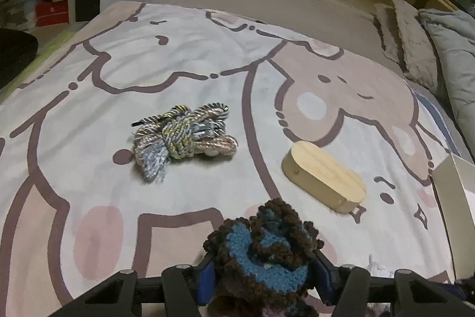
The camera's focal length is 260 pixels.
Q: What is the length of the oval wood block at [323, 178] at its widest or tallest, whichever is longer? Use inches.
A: 3.4
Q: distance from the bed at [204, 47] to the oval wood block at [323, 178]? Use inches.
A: 11.4
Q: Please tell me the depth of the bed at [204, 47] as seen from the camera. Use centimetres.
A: 35.3
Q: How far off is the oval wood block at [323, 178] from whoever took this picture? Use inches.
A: 9.5
